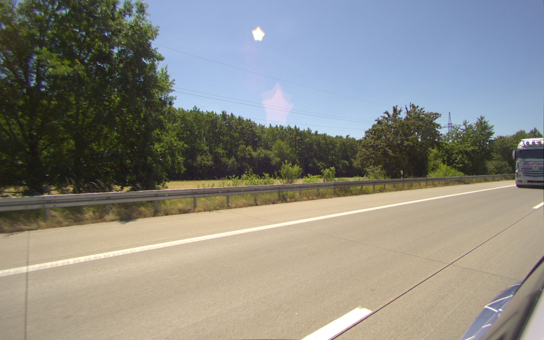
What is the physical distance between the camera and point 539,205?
10775 millimetres

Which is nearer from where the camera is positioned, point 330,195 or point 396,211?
point 396,211

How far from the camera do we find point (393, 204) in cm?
1080

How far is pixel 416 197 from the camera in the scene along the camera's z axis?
13.3m

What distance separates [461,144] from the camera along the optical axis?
41.4 metres

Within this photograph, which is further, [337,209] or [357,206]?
[357,206]

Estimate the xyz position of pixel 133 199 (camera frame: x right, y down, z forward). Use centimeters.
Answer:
(-401, 93, 839)

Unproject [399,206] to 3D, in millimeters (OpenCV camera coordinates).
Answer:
(4891, 1415, 10533)

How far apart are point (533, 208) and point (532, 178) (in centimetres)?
1625

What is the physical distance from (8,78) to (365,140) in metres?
29.3

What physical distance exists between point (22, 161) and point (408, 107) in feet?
110

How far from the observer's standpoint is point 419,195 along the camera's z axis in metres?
14.3

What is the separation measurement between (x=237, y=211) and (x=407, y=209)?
5.89 meters

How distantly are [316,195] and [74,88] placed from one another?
1073 cm

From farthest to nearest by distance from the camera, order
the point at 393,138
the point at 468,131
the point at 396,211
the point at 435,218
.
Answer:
the point at 468,131 → the point at 393,138 → the point at 396,211 → the point at 435,218

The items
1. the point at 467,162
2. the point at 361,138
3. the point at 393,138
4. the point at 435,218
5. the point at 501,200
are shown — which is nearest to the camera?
the point at 435,218

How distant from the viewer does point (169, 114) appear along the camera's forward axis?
7356 cm

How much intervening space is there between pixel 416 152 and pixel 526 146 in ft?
31.2

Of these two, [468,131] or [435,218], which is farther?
[468,131]

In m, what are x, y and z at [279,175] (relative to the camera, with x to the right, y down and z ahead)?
(0.82, 0.63, 20.34)

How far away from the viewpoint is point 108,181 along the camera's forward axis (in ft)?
38.8

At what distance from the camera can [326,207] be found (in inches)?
396

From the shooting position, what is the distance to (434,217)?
26.7 feet
